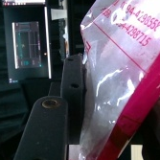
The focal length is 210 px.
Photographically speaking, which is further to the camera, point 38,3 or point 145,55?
point 38,3

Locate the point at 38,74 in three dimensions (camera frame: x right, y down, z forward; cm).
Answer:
(-34.1, -4.8, 173.5)

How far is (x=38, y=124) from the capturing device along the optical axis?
6.6cm

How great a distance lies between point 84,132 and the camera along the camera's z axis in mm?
88

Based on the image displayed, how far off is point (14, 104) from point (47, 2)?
105.7cm

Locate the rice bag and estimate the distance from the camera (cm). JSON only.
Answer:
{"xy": [148, 54], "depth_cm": 6.7}

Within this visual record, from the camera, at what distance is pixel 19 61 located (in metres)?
1.708

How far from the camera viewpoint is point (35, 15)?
163.8 cm

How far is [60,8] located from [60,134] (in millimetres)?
1468

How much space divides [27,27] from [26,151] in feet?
5.603

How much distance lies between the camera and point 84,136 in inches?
3.47

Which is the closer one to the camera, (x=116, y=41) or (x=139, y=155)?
(x=116, y=41)

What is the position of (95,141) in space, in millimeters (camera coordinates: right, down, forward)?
(6, 24, 83)

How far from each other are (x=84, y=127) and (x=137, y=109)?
0.088 feet

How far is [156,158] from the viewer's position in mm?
72

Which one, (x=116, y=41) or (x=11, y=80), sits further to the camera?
(x=11, y=80)

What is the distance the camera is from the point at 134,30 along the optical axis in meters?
0.076

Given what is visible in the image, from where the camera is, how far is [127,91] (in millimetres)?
71
